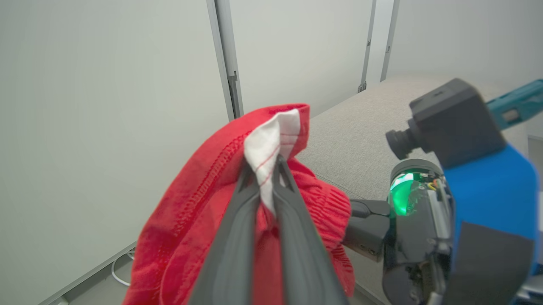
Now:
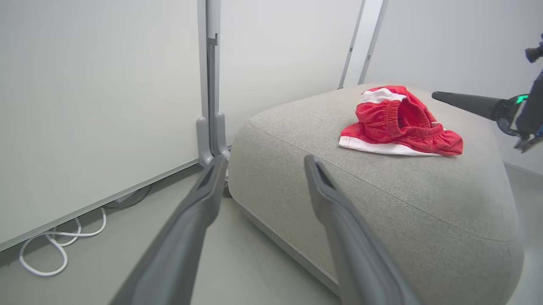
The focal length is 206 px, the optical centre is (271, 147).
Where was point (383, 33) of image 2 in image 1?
[401, 23]
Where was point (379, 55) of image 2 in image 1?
[399, 45]
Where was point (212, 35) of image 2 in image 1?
[231, 73]
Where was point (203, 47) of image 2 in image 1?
[225, 84]
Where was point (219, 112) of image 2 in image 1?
hidden
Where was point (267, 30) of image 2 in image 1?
[280, 53]
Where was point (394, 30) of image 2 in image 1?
[412, 18]
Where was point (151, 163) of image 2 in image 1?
hidden
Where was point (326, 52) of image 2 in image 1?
[341, 54]
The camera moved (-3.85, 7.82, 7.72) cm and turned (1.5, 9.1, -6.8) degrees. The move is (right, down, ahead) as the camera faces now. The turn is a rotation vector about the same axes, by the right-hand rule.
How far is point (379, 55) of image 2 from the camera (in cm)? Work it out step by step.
Same point in image 1: (399, 45)
Lens distortion: small
With the camera's turn undone = (399, 45) rotated by (-1.5, -9.1, 6.8) degrees = (366, 72)
Parallax in y = 72 - 55 = 17 px
Pixels from centre = 72 - 147 = -75 px
Depth = (focal length * move down - pixels from centre * move ahead) / parallax = (206 * 7.82 - (-75) * 7.72) / 17 = (1610.92 - (-579)) / 17 = 2189.92 / 17 = 128.8 cm
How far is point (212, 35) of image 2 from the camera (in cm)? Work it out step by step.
Same point in image 1: (231, 73)
Lens distortion: small
With the camera's turn undone = (231, 73) rotated by (-1.5, -9.1, 6.8) degrees = (206, 70)
Parallax in y = 70 - 35 = 35 px
Pixels from centre = 70 - 147 = -77 px
Depth = (focal length * move down - pixels from centre * move ahead) / parallax = (206 * 7.82 - (-77) * 7.72) / 35 = (1610.92 - (-594.44)) / 35 = 2205.36 / 35 = 63.0 cm
